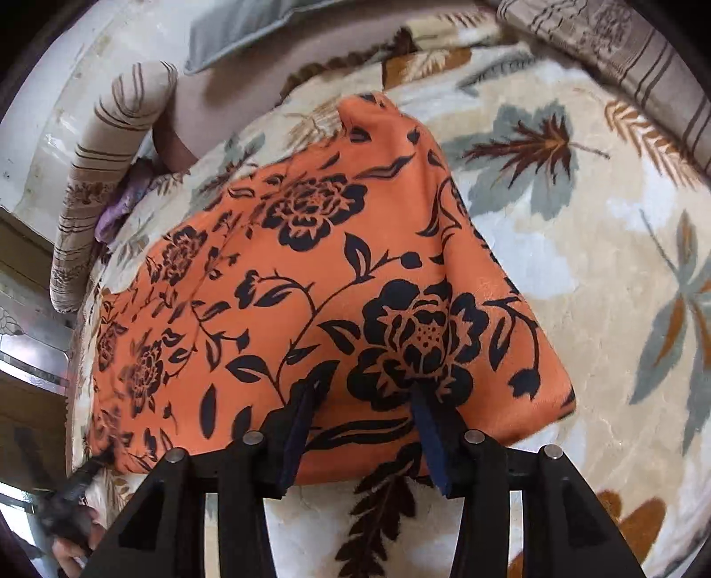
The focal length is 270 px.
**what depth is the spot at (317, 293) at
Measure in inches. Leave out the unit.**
5.9

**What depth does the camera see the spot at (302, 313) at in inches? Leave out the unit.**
5.8

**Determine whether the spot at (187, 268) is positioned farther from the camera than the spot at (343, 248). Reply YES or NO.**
YES.

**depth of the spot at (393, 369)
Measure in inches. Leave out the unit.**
4.8

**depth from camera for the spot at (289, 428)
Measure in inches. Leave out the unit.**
3.3

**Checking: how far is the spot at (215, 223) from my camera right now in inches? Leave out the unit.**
9.3

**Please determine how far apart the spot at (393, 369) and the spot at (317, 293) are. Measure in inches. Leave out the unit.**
2.3

